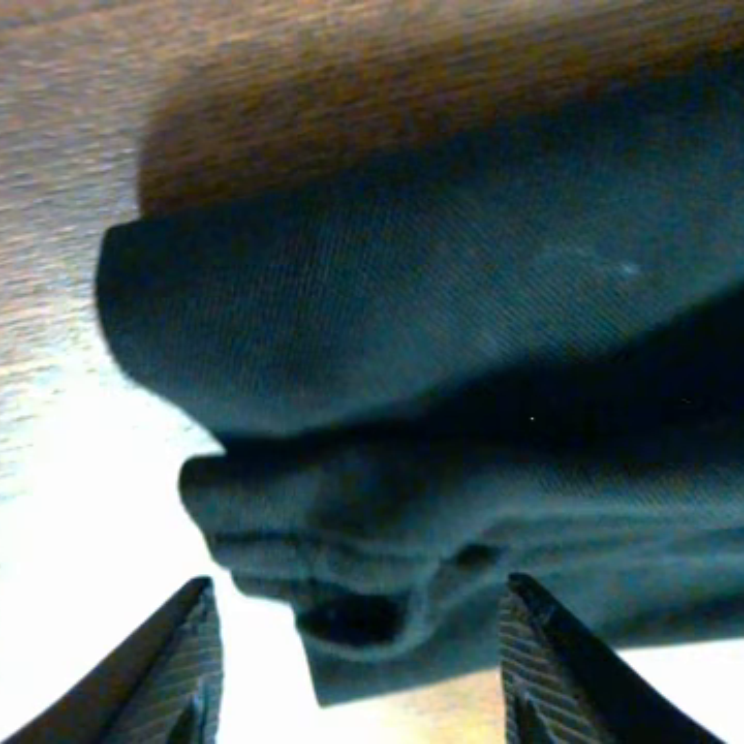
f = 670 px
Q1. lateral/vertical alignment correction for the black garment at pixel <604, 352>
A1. right: 38 millimeters / up: 29 millimeters

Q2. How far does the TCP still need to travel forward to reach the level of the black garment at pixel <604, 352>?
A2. around 24 millimeters

